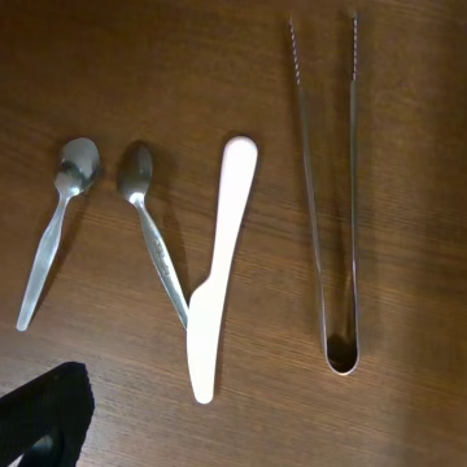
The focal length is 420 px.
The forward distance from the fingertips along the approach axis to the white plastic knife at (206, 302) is 158 mm.
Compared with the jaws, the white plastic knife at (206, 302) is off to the left.
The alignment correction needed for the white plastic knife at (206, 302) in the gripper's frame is 56 mm left and 90 mm down.
